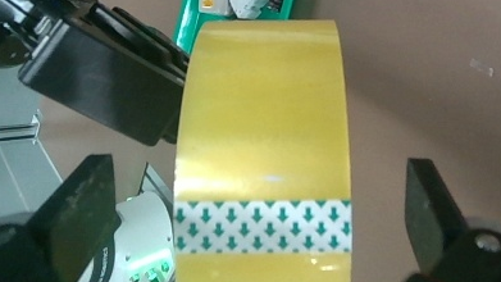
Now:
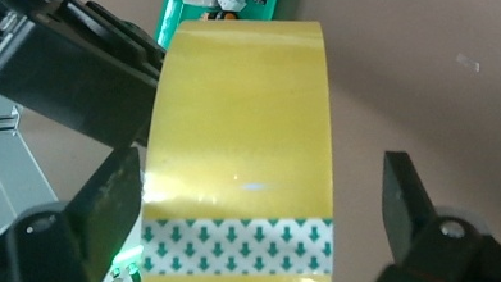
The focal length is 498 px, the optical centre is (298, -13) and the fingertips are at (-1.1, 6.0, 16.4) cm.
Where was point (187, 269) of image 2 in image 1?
[217, 248]
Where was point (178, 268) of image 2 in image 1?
[208, 247]
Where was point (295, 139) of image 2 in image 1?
[315, 128]
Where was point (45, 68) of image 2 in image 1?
[79, 68]
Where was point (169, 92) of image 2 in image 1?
[196, 87]
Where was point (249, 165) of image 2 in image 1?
[272, 152]
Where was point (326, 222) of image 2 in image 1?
[344, 203]
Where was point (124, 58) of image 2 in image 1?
[151, 59]
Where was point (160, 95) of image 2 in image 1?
[188, 90]
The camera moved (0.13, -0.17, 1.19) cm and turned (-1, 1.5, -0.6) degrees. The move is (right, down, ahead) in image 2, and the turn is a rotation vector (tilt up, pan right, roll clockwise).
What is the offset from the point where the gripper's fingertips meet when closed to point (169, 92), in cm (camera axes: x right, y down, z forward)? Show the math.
In image 1: (196, 87)
Lens distortion: small, but the parallax is too slight for a reliable depth
Depth by eye ≈ 17.2 cm
Right of the camera = (x - centre x) · depth / focal length = (169 - 298) · 17.2 / 498 = -4.5 cm
Down from the camera = (y - centre y) · depth / focal length = (92 - (-13)) · 17.2 / 498 = 3.6 cm
From the fingertips = (right, down, depth) - fingertips = (-4.5, 3.6, 17.2) - (-1.1, 6.0, 16.4) = (-3.4, -2.4, 0.8) cm
Between the fingers? no
